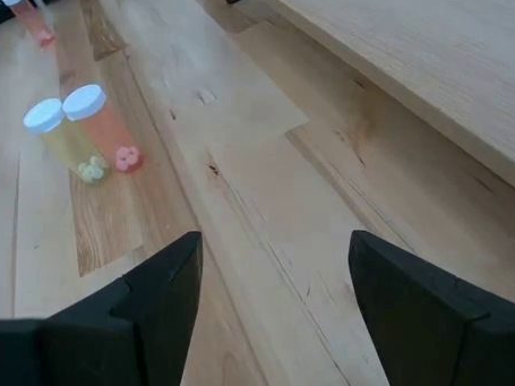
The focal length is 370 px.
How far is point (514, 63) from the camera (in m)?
0.17
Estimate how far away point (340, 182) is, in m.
0.21
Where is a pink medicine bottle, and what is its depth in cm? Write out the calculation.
Pixel: (87, 108)
Edge pixels: (73, 91), (141, 163)
Size in pixels = sqrt((141 - 73)^2 + (163 - 91)^2) = 99 px
True size ≈ 6.4 cm
Distance = focal length * true size / size in pixels = 370 * 6.4 / 99 = 23.9 cm
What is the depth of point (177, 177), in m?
0.25
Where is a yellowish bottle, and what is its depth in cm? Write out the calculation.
Pixel: (62, 137)
Edge pixels: (35, 106), (103, 174)
Size in pixels = sqrt((103 - 35)^2 + (174 - 106)^2) = 96 px
True size ≈ 6.4 cm
Distance = focal length * true size / size in pixels = 370 * 6.4 / 96 = 24.7 cm
